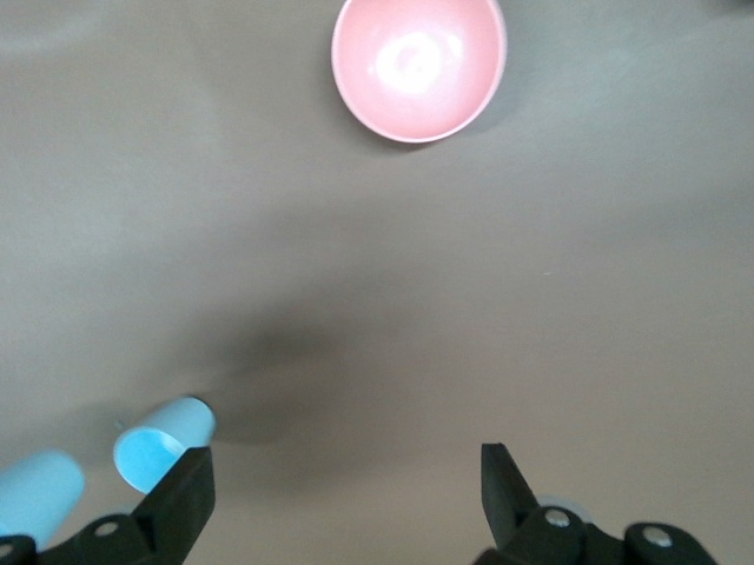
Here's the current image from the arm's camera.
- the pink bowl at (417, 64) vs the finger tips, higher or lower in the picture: higher
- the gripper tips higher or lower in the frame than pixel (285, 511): higher
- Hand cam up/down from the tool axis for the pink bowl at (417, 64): up
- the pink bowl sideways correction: right by 46 mm
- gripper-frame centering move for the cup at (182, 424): left by 185 mm / down by 114 mm
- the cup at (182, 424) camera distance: 454 mm
